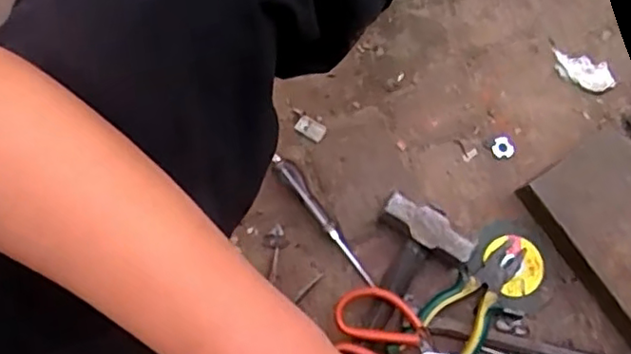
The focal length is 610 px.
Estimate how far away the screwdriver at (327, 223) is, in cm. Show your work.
Edges: (274, 157), (374, 282)
Physical size across the view ≈ 19.0 cm
Size in the image = √((374 − 274)² + (282 − 157)²) = 160 px
Depth = focal length × physical size ÷ size in the image = 610 × 19.0 ÷ 160 = 72.4 cm
